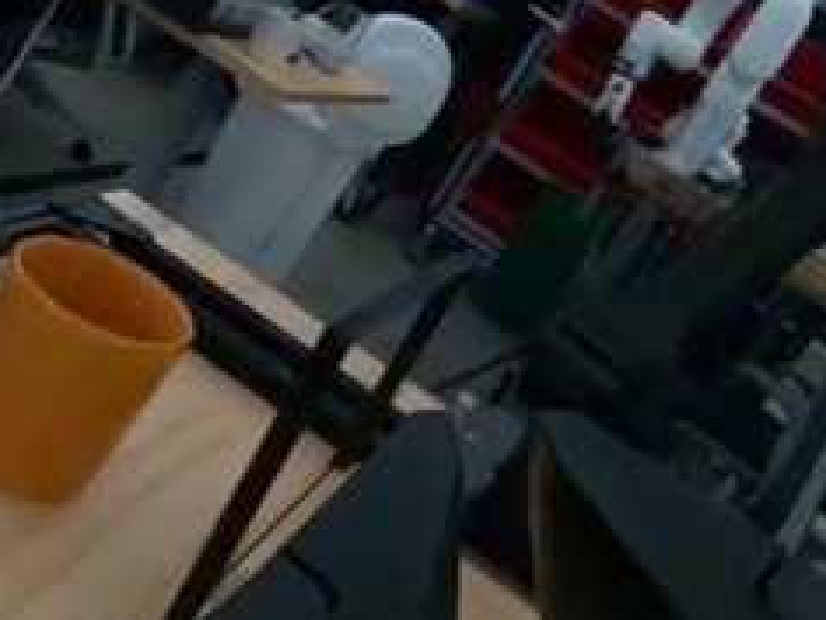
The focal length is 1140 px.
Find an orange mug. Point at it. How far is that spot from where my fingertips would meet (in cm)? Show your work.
Where the fingertips would meet: pixel (501, 471), depth ≈ 11.0 cm
Orange mug: pixel (26, 390), depth ≈ 49.2 cm
Ahead = object depth - fingertip depth = 49.2 - 11.0 = 38.2 cm
Right of the fingertips ≈ -17.1 cm
Down from the fingertips ≈ 3.2 cm
Distance = √(ahead² + right² + down²) = √(38.2² + (-17.1)² + 3.2²) = 42.0 cm
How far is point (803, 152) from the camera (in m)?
0.77
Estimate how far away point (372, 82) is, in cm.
255.7
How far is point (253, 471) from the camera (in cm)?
40.6
